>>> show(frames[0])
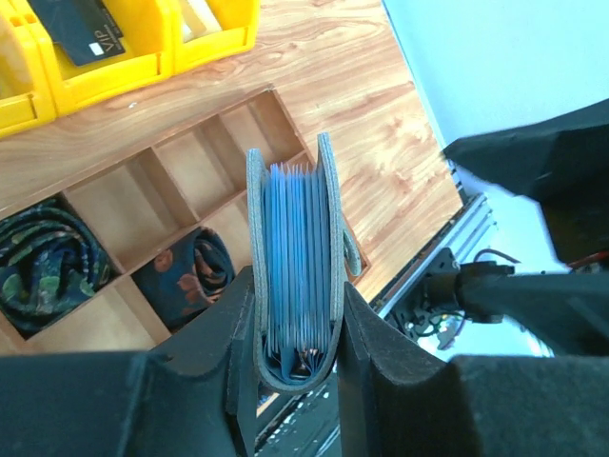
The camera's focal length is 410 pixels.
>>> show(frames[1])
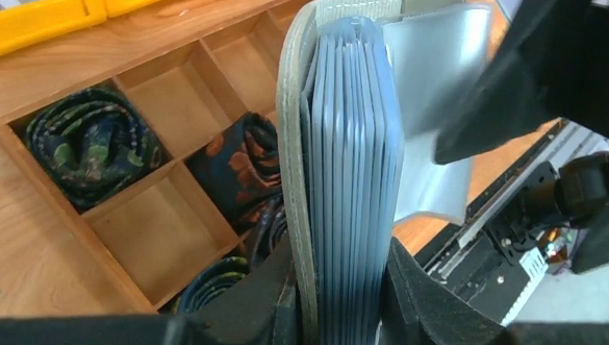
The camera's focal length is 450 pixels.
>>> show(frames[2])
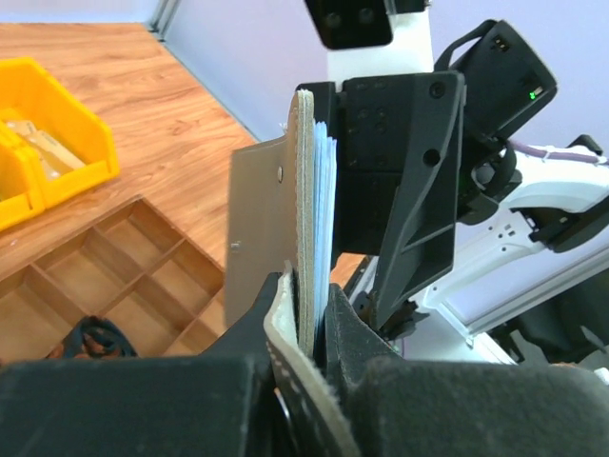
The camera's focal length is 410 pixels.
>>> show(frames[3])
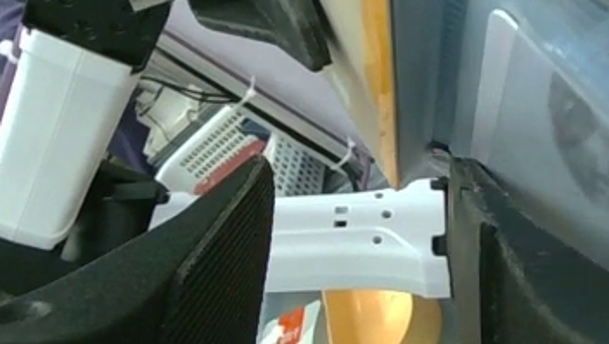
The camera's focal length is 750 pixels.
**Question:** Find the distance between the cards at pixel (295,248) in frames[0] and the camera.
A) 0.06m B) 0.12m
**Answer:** B

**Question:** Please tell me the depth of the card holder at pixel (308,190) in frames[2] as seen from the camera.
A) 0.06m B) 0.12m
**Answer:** B

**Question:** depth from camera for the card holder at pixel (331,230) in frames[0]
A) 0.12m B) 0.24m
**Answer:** A

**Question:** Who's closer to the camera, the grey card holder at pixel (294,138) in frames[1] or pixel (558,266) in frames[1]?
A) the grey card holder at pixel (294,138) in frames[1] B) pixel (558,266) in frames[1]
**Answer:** A

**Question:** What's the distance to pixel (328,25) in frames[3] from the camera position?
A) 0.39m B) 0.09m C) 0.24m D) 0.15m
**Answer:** D

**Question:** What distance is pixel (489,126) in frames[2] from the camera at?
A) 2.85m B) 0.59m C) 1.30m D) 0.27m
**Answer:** D

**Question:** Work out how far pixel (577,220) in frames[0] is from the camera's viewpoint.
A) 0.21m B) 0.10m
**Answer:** A

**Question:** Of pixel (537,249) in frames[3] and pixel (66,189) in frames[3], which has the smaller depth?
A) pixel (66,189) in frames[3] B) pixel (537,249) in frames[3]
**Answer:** B

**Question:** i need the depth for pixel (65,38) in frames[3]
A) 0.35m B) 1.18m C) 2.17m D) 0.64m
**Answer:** A

